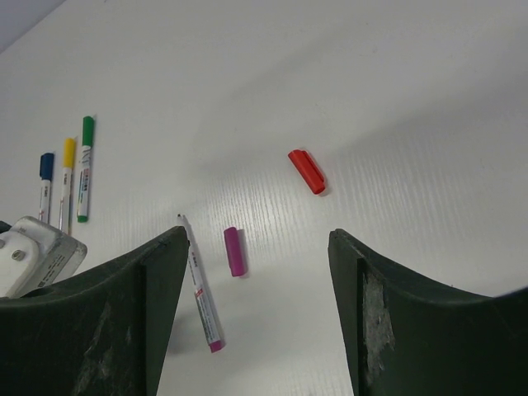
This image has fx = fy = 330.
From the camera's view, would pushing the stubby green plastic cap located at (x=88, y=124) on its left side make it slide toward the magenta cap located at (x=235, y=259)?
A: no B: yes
B
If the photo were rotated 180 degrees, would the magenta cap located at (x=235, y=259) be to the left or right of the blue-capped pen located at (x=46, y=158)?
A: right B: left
B
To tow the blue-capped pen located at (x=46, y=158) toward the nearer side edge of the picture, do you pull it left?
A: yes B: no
A
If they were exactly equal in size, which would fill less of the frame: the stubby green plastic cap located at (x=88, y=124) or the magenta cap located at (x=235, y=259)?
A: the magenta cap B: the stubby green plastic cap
B
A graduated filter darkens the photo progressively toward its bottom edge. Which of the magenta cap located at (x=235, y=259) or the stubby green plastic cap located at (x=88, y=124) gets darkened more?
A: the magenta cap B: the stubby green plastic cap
A
